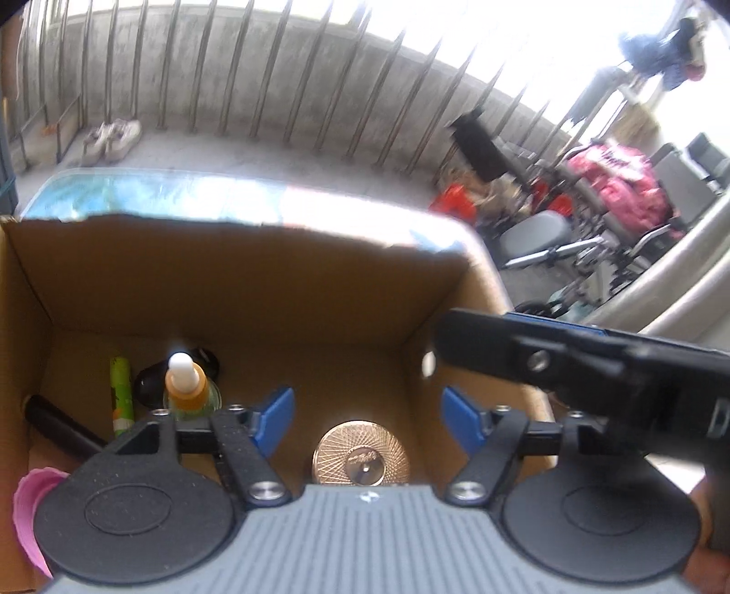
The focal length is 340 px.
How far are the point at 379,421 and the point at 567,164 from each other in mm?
1260

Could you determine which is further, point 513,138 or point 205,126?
point 513,138

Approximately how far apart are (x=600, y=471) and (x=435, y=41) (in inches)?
60.28

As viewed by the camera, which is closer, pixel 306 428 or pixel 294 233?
pixel 294 233

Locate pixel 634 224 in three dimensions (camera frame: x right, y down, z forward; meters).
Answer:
(0.857, -0.272, 0.819)

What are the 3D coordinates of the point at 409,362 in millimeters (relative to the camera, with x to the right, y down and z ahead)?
(34, 45, 286)

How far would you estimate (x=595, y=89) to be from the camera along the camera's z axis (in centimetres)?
111.7

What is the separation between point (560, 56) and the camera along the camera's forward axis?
3.413 feet

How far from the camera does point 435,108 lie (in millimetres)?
1323

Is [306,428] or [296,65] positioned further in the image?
[296,65]

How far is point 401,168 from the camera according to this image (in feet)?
5.22

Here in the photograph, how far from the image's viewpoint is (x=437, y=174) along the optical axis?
1.62 m

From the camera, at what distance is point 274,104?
49.33 inches

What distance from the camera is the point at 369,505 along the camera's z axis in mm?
57

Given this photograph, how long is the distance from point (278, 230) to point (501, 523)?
0.16 meters

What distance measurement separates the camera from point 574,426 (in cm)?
8.2

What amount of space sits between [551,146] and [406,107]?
807mm

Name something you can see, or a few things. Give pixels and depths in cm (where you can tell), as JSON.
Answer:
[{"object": "black cylinder", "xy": [54, 427]}, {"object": "round gold tin", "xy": [360, 457], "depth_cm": 18.4}, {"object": "green tube", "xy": [121, 393], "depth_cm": 17.6}, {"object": "orange cap", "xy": [187, 389], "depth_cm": 13.1}, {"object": "open cardboard box", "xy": [237, 279], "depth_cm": 19.2}, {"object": "pink cup", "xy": [29, 517]}]
